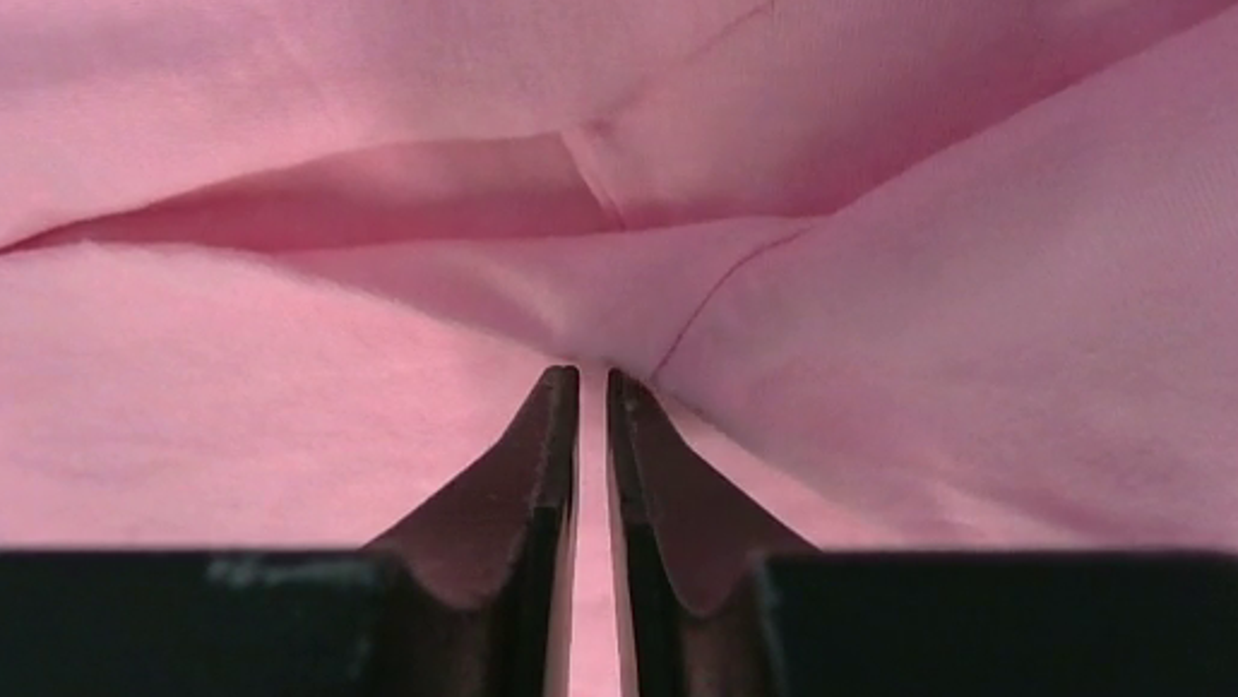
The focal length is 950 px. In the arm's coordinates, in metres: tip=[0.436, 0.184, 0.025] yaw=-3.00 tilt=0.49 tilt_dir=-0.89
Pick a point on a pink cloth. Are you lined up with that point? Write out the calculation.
Pink cloth: pixel (856, 66)
Going straight down, the gripper lands at: (600, 372)
Gap right in the image: about 0.036 m
Gap up in the image: about 0.052 m
Image right, in the arm's axes = (cos(yaw), sin(yaw)) = (cos(-3.00), sin(-3.00)) = (-0.990, -0.141)
Image up, in the arm's axes = (-sin(yaw), cos(yaw)) = (0.141, -0.990)
Move = gap right * image right + gap up * image up = 0.036 * (-0.990, -0.141) + 0.052 * (0.141, -0.990) = (-0.028, -0.057) m
Goal = tip + move = (0.436, 0.184) + (-0.028, -0.057) = (0.408, 0.127) m
Length of the move = sqrt((-0.028)^2 + (-0.057)^2) = 0.064 m
Lined up (within 0.02 m)? 0.064 >= 0.02, so no
